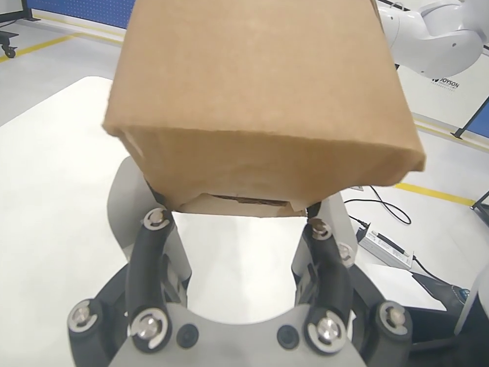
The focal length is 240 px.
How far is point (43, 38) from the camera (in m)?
2.27
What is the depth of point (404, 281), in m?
0.66
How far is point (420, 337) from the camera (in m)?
0.57
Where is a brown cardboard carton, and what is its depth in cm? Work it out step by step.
Pixel: (257, 95)
Opposite edges: (117, 64), (408, 109)
Apparent size = √((408 − 117)² + (109 − 64)²) = 294 px
Real size ≈ 7.6 cm
Distance = focal length × real size ÷ apparent size = 240 × 7.6 ÷ 294 = 6.2 cm
